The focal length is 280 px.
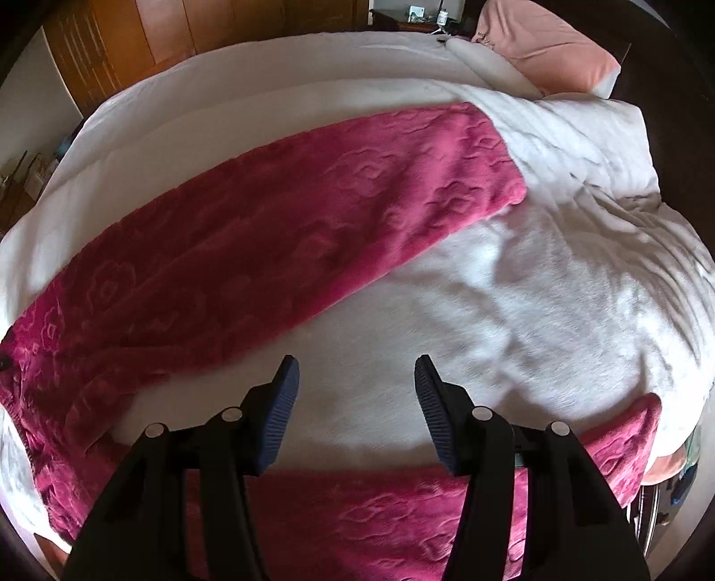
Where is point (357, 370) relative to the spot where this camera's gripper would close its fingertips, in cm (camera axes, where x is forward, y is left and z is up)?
(8.5, -0.2, -2.6)

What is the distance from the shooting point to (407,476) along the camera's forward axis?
18.7cm

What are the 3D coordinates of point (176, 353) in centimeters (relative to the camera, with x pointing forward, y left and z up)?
(21.7, 16.5, -5.7)

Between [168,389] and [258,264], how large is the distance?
151 millimetres

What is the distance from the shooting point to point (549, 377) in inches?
7.62

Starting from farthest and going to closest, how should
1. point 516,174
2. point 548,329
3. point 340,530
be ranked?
point 516,174, point 548,329, point 340,530

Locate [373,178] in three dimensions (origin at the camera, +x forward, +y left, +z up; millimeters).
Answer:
(267, -20, 115)

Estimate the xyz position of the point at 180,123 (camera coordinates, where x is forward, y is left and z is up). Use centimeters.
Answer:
(30.3, 26.3, 25.5)

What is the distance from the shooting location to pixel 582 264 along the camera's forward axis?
224 mm

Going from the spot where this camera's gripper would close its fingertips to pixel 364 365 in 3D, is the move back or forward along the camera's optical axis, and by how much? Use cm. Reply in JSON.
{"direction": "forward", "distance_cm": 8.7}

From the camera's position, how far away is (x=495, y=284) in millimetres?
235

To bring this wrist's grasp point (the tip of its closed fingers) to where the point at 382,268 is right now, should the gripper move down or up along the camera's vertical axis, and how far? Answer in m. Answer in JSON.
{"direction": "up", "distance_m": 0.057}

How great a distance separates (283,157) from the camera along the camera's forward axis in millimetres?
269

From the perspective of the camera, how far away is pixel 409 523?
170mm

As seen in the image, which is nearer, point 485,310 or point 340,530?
point 340,530

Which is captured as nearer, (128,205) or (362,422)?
(362,422)

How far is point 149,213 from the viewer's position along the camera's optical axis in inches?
9.79

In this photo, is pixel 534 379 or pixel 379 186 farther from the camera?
pixel 379 186

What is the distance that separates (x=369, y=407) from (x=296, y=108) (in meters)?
0.36

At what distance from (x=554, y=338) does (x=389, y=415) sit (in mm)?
164

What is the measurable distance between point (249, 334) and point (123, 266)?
0.612ft

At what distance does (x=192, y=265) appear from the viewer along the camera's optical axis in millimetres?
238

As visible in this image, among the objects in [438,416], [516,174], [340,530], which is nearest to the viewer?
[438,416]

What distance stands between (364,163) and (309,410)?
242mm

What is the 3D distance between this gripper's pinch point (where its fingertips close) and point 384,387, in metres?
0.09

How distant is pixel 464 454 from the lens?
0.06m

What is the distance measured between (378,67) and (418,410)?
96.8cm
